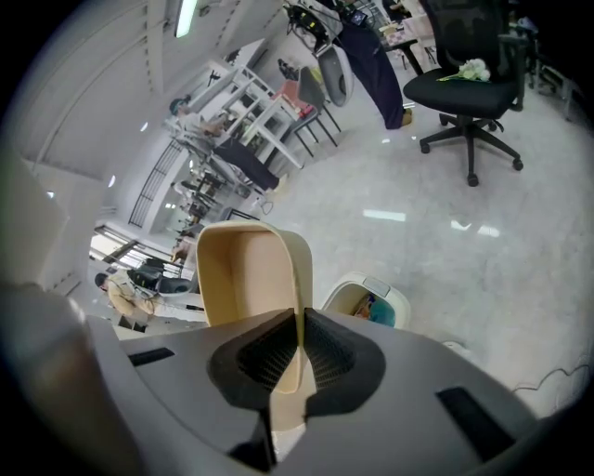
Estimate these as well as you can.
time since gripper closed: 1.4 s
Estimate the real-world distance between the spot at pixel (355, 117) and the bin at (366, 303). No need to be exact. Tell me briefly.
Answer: About 1.9 metres apart.
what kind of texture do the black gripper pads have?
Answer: ridged, with small grooves
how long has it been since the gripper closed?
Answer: it's been 1.4 s since the gripper closed.
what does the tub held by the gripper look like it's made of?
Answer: plastic, by the look of it
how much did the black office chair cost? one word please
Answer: unknown
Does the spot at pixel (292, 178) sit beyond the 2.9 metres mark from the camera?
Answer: no
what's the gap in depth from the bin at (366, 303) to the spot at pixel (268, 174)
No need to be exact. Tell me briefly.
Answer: Looks like 1.1 metres.
